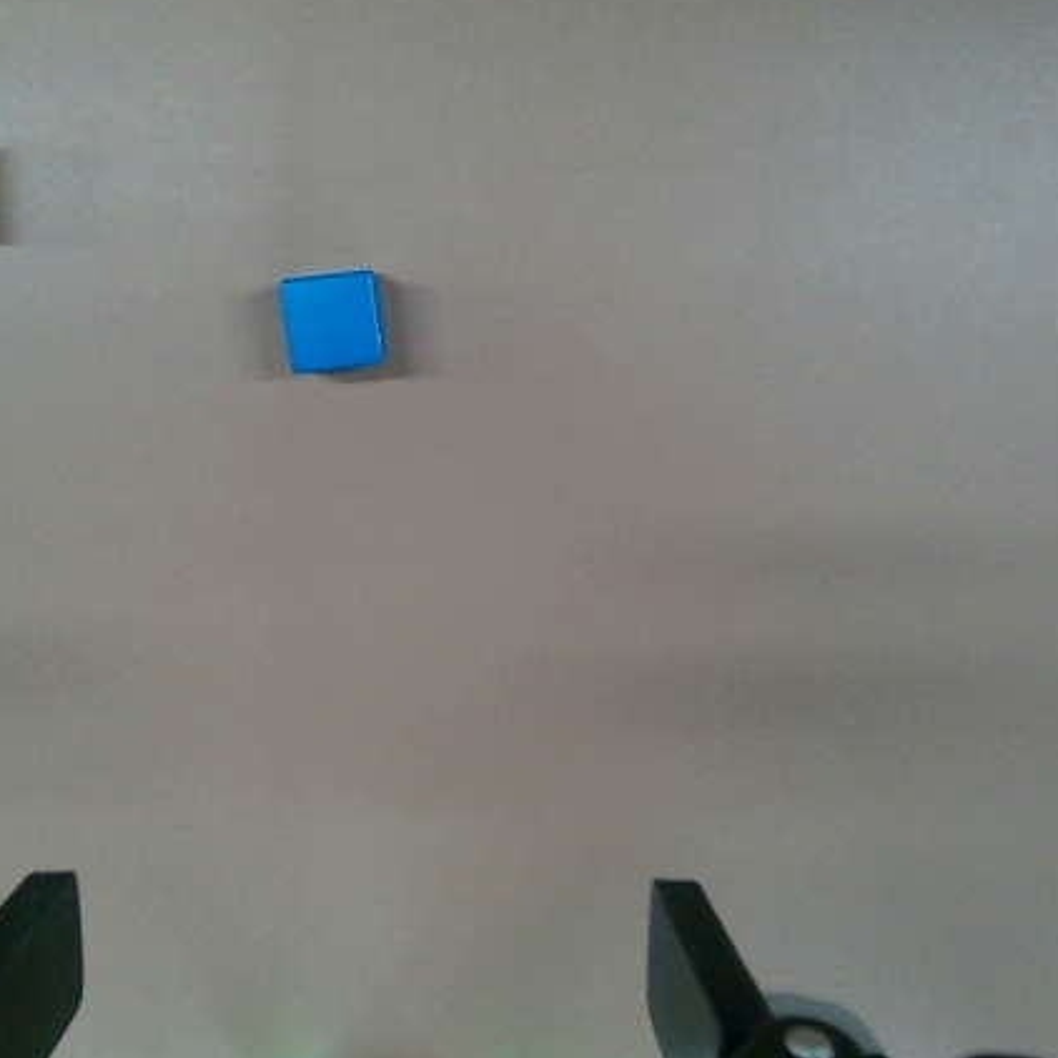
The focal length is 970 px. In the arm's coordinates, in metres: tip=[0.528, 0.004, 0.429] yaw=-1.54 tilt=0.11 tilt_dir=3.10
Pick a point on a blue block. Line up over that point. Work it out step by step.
Blue block: at (329, 307)
Going straight down, the gripper lands at: (420, 485)
Error right in the image ≈ -0.045 m
Error up in the image ≈ 0.104 m
Image right, in the arm's axes = (cos(yaw), sin(yaw)) = (cos(-1.54), sin(-1.54)) = (0.031, -1.000)
Image up, in the arm's axes = (-sin(yaw), cos(yaw)) = (1.000, 0.031)
Move = error right × image right + error up × image up = -0.045 × (0.031, -1.000) + 0.104 × (1.000, 0.031) = (0.103, 0.048) m
New position = tip + move = (0.528, 0.004) + (0.103, 0.048) = (0.631, 0.052) m
Distance to move = √(0.103² + 0.048²) = 0.114 m
Lined up to begin with (within 0.02 m)? 0.114 ≥ 0.02, so no
